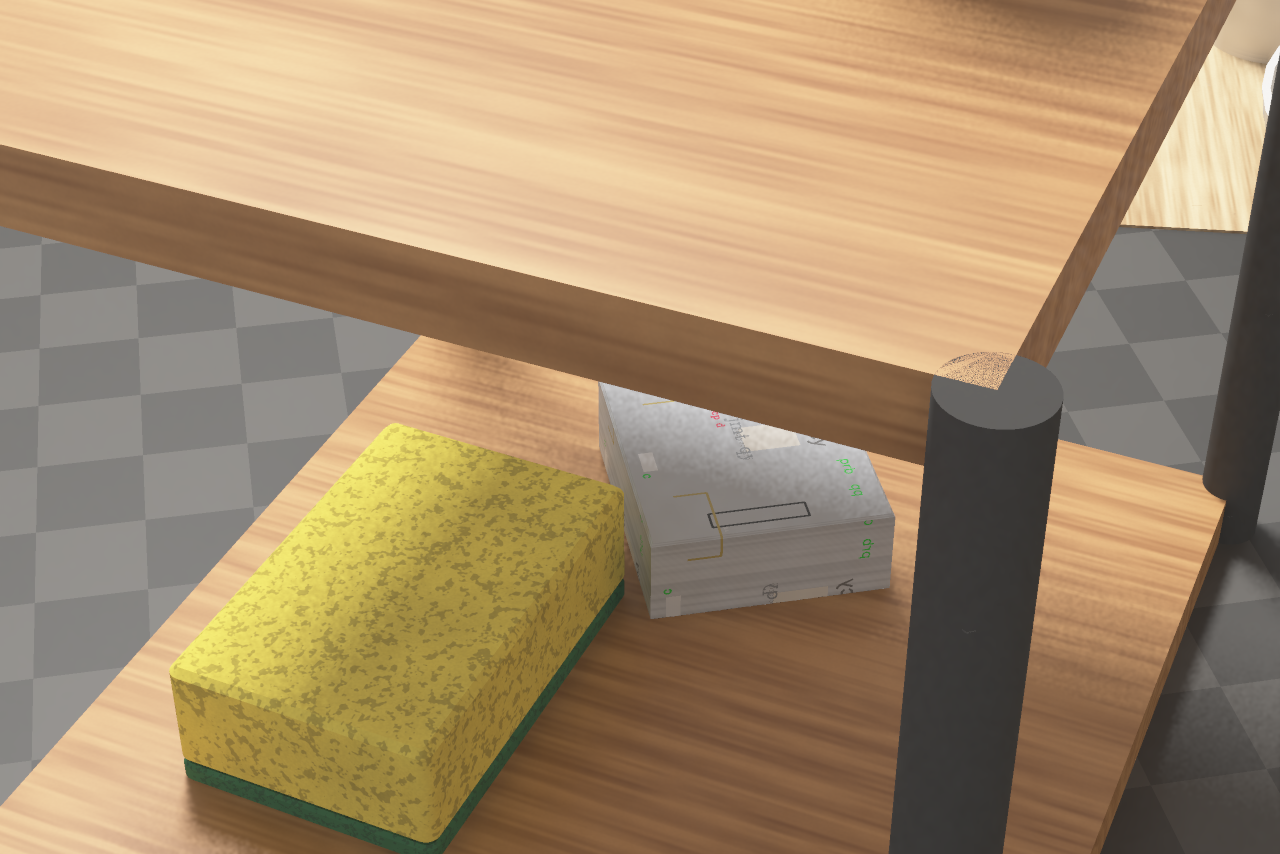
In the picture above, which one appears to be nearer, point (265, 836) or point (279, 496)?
point (265, 836)

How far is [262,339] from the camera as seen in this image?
797 mm

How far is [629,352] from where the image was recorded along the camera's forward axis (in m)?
0.351

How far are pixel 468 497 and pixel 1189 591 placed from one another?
20.5 cm

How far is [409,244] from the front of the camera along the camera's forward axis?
14.06 inches

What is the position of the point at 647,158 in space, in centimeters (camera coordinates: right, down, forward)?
(0.1, -4.3, 37.7)

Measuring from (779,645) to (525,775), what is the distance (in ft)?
0.275

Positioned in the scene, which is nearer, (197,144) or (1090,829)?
(197,144)

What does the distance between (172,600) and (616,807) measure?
6.44 inches

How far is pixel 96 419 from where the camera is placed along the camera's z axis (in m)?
0.762

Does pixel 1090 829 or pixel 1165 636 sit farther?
pixel 1165 636

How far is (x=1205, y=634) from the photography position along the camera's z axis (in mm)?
680

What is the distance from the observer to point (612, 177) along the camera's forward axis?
0.373 m

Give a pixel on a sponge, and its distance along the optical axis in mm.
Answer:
(402, 639), 598 mm

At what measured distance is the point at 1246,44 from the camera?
0.945m

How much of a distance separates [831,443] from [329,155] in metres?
0.323

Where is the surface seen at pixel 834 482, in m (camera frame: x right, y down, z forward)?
(0.054, 0.016, 0.666)

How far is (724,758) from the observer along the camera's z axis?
2.028 feet
